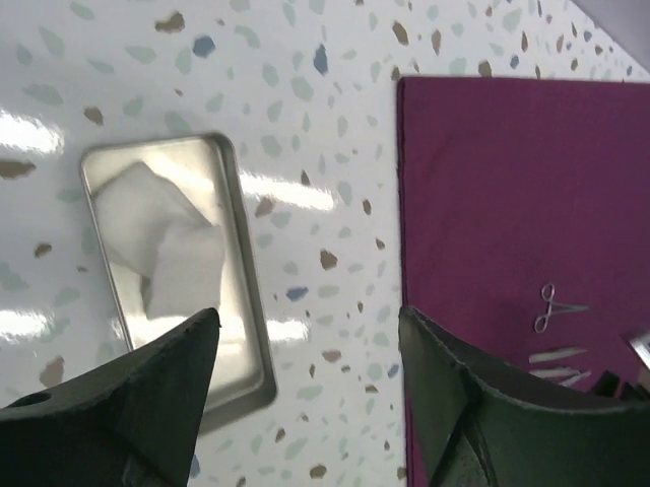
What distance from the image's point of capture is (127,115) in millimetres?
241

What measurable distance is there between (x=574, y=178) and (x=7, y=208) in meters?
0.577

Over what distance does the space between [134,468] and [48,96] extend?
0.223 meters

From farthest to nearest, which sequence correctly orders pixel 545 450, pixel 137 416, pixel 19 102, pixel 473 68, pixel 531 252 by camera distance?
pixel 531 252 > pixel 473 68 > pixel 19 102 > pixel 137 416 > pixel 545 450

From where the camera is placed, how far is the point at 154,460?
9.0cm

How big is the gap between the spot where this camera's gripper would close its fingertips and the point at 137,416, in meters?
0.075

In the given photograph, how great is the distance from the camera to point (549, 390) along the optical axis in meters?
0.073

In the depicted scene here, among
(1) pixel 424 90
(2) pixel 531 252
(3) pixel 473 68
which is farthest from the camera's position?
(2) pixel 531 252

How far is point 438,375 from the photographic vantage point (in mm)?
99

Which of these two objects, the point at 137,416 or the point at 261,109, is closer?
the point at 137,416

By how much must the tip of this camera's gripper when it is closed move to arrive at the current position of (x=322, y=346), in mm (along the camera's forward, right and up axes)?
(198, 0, -63)

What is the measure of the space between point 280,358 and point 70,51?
25.2 cm

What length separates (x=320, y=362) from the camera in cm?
34.8

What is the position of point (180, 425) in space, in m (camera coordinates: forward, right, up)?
(0.106, -0.041, -0.048)

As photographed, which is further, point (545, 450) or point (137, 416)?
point (137, 416)

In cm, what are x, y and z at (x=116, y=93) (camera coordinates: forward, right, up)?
(23.6, -12.9, 9.2)

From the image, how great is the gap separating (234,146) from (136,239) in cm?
9.1

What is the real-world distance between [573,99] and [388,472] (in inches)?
19.10

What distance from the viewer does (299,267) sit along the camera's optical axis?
1.055 ft

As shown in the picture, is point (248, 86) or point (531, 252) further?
point (531, 252)

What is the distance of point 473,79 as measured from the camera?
0.385 metres

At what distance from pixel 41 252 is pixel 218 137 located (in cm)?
12.8

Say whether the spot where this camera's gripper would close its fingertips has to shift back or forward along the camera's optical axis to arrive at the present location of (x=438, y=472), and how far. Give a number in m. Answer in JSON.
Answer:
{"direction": "back", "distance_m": 0.049}

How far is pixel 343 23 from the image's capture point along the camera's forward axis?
30.6 centimetres

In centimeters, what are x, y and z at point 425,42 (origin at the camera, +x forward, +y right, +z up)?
(35.0, 8.3, 18.2)

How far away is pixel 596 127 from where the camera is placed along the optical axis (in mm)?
516

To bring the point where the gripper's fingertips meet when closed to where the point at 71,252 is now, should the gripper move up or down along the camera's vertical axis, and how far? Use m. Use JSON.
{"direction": "up", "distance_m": 0.021}
